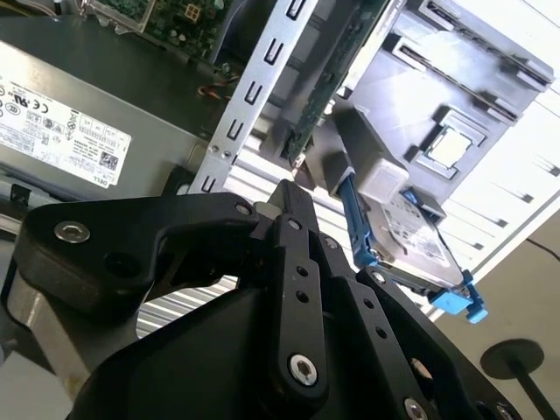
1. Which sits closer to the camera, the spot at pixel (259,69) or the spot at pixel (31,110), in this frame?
the spot at pixel (259,69)
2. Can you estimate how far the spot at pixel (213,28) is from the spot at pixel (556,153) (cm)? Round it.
roughly 38 centimeters
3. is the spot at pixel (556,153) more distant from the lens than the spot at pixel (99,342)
yes
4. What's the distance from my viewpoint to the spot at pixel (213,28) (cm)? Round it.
roughly 30 centimeters
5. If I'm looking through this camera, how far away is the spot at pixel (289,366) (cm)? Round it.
roughly 6 centimeters
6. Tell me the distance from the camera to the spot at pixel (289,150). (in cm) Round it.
roughly 31 centimeters
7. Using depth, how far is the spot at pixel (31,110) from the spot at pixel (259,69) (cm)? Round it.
roughly 14 centimeters
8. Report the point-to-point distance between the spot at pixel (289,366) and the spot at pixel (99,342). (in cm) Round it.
roughly 4 centimeters
